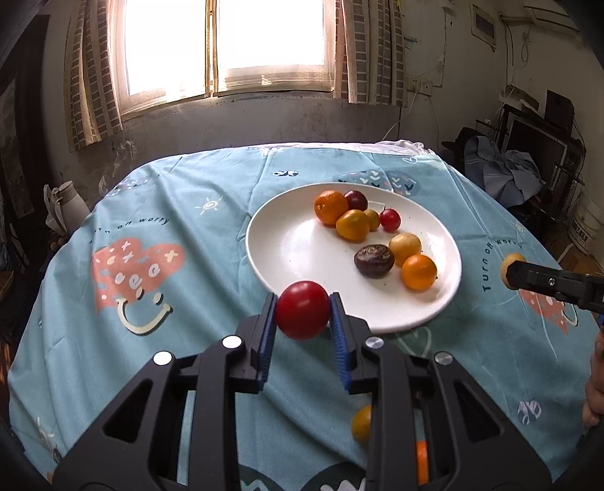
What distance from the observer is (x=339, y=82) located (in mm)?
798

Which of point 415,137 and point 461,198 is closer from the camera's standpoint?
point 461,198

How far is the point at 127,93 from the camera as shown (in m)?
0.742

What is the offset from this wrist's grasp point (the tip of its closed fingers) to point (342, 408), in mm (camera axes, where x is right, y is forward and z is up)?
(32, 12, -95)

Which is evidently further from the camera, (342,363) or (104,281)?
(104,281)

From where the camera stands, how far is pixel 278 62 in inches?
31.62

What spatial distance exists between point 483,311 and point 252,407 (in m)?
0.255

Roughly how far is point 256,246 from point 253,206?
0.107m

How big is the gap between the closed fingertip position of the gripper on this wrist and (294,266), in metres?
0.126

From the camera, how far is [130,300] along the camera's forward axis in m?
0.207

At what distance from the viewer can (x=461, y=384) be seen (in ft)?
0.158

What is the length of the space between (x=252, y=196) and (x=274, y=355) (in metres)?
0.254

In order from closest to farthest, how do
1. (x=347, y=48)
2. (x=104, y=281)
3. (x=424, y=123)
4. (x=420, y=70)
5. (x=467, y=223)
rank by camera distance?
(x=104, y=281), (x=467, y=223), (x=347, y=48), (x=420, y=70), (x=424, y=123)

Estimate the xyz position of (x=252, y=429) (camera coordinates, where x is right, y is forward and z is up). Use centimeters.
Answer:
(-3.7, 12.8, -14.3)

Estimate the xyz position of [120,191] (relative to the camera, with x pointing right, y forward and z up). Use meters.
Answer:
(-0.427, 0.415, 0.113)

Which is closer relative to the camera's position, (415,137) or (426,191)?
(426,191)

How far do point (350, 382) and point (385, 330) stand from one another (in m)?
0.112

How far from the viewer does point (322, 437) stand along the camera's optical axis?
0.404 feet

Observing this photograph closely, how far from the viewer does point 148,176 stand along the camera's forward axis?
0.471 meters

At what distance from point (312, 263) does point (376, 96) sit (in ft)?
2.842

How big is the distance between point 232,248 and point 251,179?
19.8 centimetres

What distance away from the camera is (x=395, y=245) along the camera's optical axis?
24.5 cm

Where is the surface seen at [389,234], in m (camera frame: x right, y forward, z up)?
(0.120, 0.304, 0.007)

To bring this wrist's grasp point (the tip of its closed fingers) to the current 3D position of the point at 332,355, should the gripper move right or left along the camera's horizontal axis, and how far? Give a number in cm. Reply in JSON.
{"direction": "right", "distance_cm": 2.6}

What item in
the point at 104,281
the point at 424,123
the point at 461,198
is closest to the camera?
the point at 104,281

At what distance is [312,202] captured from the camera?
0.340 metres

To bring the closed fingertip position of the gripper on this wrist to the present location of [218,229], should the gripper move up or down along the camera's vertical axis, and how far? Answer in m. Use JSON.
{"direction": "up", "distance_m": 0.049}
